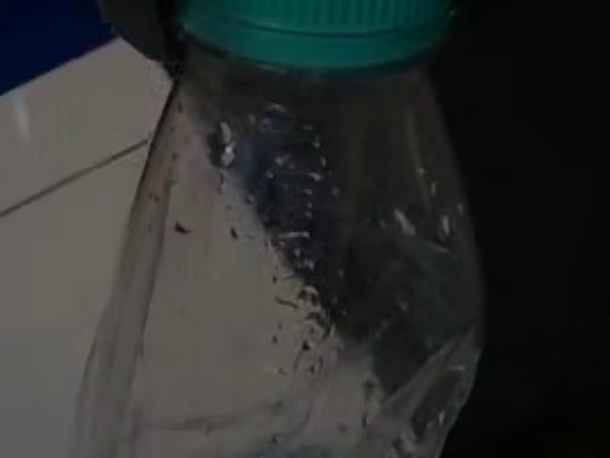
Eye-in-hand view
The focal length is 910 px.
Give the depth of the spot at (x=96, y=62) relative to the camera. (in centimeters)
It's about 72.4 cm away.
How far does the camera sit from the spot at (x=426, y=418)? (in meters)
0.136 m, roughly.
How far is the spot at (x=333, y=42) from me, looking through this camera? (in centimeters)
Somewhere near 8.3 cm.
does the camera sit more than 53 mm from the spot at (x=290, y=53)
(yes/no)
Yes.
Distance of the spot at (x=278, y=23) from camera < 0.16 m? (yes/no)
Yes.
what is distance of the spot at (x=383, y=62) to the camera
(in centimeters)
Maybe 8.7 cm.
